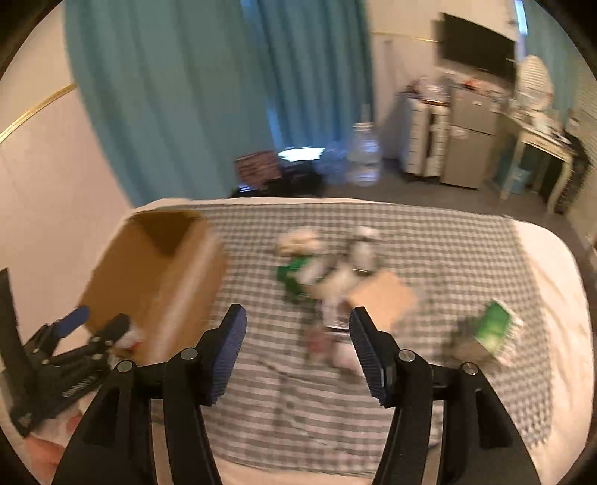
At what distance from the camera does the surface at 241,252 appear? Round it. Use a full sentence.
The range from the camera to the surface at 241,252 is 18 in.
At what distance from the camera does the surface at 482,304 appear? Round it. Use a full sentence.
The range from the camera to the surface at 482,304 is 12 in.
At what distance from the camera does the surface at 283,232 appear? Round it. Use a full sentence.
The range from the camera to the surface at 283,232 is 19 in.
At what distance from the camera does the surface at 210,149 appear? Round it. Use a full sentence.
The range from the camera to the surface at 210,149 is 43 in.
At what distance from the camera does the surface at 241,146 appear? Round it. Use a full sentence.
The range from the camera to the surface at 241,146 is 57 in.
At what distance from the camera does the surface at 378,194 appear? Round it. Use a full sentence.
The range from the camera to the surface at 378,194 is 57 in.
